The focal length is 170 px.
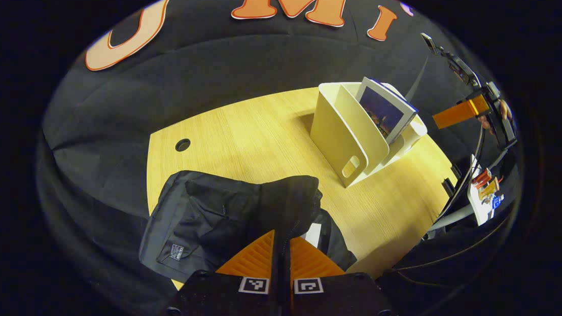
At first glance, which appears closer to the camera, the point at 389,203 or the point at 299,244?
the point at 299,244

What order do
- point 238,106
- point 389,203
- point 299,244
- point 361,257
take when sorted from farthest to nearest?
1. point 238,106
2. point 389,203
3. point 361,257
4. point 299,244

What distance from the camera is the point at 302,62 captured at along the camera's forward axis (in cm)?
48.6

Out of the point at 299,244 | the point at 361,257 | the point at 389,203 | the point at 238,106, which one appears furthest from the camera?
the point at 238,106

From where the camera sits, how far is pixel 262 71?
475mm

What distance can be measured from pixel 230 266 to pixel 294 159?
14.80 inches

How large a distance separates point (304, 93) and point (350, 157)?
0.42 m

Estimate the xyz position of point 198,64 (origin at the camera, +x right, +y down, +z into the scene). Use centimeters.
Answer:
(-22.6, -30.6, 34.4)

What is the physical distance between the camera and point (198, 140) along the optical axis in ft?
1.50

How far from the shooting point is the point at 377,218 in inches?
13.79

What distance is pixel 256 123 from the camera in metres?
0.51

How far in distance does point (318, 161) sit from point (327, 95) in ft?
0.68

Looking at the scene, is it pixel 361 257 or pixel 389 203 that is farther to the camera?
pixel 389 203

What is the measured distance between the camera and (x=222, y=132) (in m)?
0.48

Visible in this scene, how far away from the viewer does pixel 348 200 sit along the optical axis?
1.243 ft

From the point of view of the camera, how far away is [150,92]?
0.33m

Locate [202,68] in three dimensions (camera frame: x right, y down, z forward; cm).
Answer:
(-22.1, -30.0, 36.3)

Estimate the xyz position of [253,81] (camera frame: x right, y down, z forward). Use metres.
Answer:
(-0.092, -0.303, 0.501)

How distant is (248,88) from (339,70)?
0.39 m

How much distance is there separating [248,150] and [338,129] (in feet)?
0.81

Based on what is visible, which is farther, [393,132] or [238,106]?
[238,106]

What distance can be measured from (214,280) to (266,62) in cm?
57.4

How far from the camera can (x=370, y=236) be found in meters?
0.32
